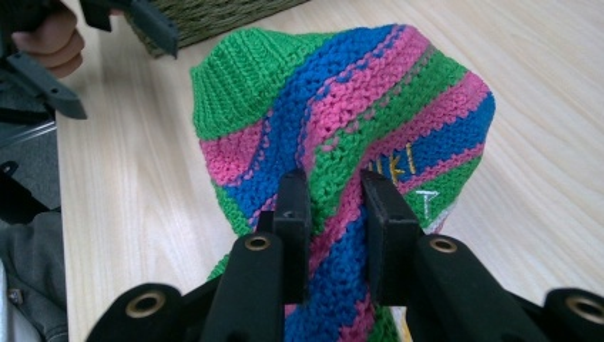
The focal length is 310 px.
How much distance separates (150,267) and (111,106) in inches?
6.73

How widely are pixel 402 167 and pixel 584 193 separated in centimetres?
18.2

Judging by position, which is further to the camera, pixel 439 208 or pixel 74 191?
pixel 74 191

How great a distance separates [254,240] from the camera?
0.069m

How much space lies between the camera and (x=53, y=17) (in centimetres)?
23.3

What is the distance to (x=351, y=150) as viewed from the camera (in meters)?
0.087

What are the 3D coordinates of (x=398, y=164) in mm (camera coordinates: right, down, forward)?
(36, -2, 115)

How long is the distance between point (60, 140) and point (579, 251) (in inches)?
16.44

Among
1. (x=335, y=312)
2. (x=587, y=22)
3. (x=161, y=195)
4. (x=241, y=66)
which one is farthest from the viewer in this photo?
(x=587, y=22)

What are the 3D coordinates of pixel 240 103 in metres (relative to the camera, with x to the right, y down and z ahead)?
(-0.021, -0.023, 0.105)

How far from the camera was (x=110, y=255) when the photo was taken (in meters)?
0.228

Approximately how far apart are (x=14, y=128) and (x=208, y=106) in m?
1.476

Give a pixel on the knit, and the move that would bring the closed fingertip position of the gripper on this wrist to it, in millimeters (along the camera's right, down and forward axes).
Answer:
(335, 143), offset (1, -14, -27)

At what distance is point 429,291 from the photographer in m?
0.059

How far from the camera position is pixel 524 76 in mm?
258

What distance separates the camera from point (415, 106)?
0.329ft

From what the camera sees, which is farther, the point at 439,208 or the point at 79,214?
the point at 79,214

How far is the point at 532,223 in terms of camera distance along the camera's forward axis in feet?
0.671
